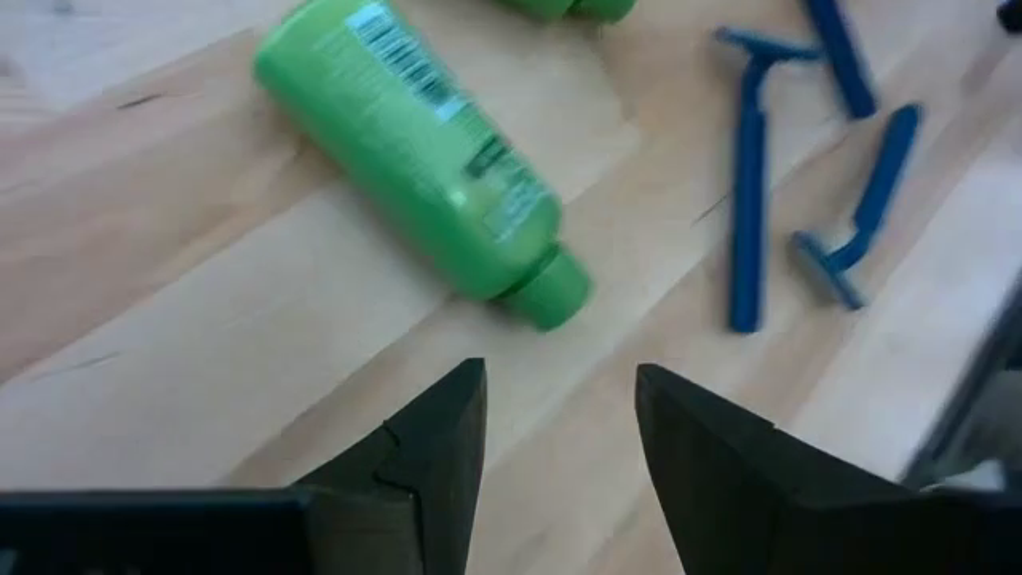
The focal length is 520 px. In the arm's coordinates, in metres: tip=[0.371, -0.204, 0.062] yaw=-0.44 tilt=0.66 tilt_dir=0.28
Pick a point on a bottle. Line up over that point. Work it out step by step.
Bottle: pixel (419, 152)
Spot straight below the gripper: (471, 369)
Error right in the picture ≈ -0.026 m
Error up in the picture ≈ 0.052 m
Picture right, in the arm's axes = (cos(yaw), sin(yaw)) = (cos(-0.44), sin(-0.44)) = (0.905, -0.426)
Picture up, in the arm's axes = (-sin(yaw), cos(yaw)) = (0.426, 0.905)
Move = error right · picture right + error up · picture up = -0.026 · (0.905, -0.426) + 0.052 · (0.426, 0.905) = (-0.001, 0.058) m
New position = tip + move = (0.371, -0.204) + (-0.001, 0.058) = (0.370, -0.146) m
Distance to move = √((-0.001)² + 0.058²) = 0.058 m
Already lined up (within 0.02 m)? 0.058 ≥ 0.02, so no
